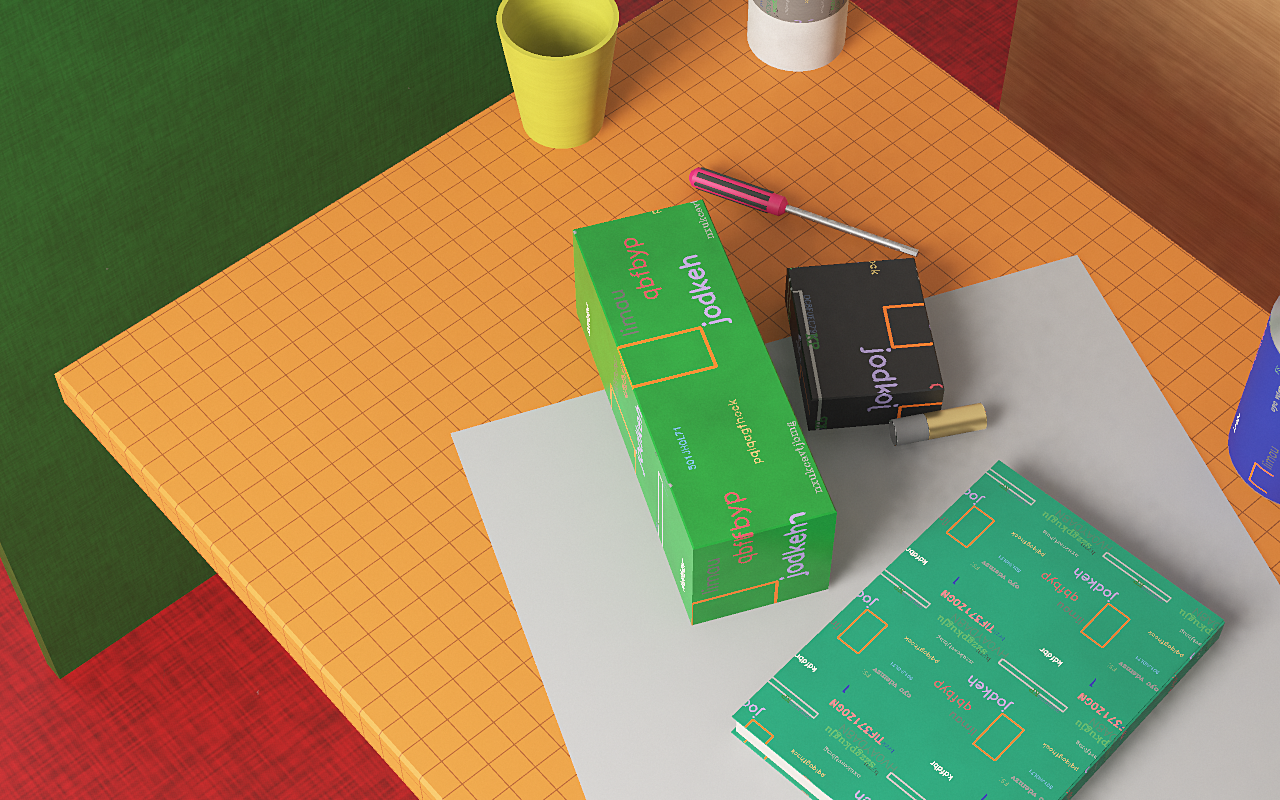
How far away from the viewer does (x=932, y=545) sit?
1.125 meters

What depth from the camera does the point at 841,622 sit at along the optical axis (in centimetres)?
109.9

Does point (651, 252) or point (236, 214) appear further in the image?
point (236, 214)

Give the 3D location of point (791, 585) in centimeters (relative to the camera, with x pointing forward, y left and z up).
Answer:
(111.5, -7.6, -9.3)

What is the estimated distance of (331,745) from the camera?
1794 millimetres

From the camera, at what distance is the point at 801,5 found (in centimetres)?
130.5

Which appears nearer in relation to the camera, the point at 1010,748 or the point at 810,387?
the point at 1010,748

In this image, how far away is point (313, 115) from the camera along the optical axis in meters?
1.605

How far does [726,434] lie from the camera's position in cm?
110.0

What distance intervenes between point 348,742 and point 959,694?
0.830 meters

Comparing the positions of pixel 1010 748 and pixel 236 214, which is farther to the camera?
pixel 236 214

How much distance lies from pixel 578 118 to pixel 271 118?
365 millimetres

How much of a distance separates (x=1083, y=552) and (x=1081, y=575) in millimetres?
14

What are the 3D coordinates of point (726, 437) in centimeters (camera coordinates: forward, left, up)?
(109.8, -4.3, -1.8)

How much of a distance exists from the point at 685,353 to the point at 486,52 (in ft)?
2.069

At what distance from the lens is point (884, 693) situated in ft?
3.527

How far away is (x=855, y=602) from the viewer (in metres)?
1.106

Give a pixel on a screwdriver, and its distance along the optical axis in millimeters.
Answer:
(776, 204), 1270 millimeters

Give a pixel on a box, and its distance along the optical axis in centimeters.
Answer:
(862,343), 118.8 centimeters
